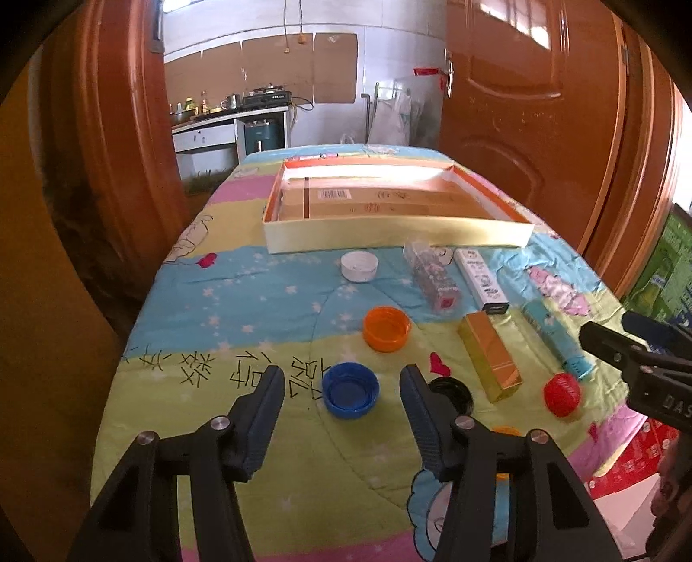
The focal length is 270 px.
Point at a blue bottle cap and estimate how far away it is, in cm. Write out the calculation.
Position in the image: (350, 390)
Opposite edges: (321, 390), (379, 390)
Size in the image = 379 - 321 = 58 px
Physical size ≈ 3.1 cm
Depth = focal length · physical size / size in the image = 270 · 3.1 / 58 = 14.4 cm
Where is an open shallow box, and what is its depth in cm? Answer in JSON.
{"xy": [398, 236], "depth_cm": 24.5}
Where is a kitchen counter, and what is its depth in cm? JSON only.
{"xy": [225, 117], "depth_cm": 123.3}
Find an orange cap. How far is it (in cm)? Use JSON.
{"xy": [386, 329], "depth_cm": 17.2}
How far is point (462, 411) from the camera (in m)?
0.128
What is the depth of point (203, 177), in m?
1.698
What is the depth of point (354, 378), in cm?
14.5
